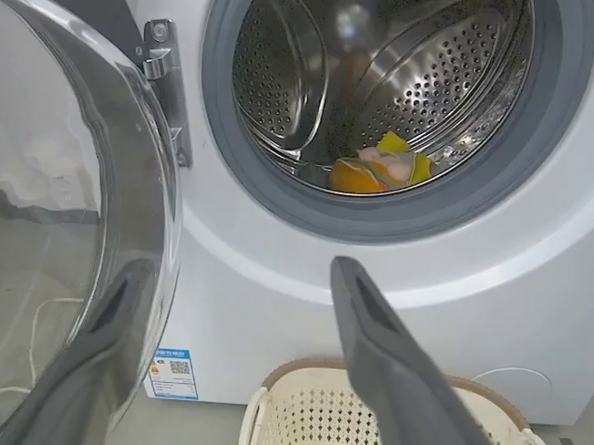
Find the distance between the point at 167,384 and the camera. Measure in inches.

24.7 in

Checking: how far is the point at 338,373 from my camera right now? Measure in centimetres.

56.5 cm

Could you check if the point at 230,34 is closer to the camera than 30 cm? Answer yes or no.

no

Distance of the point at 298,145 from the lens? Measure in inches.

33.5 in

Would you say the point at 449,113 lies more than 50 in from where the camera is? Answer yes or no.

no

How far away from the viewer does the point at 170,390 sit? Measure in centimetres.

63.3 cm

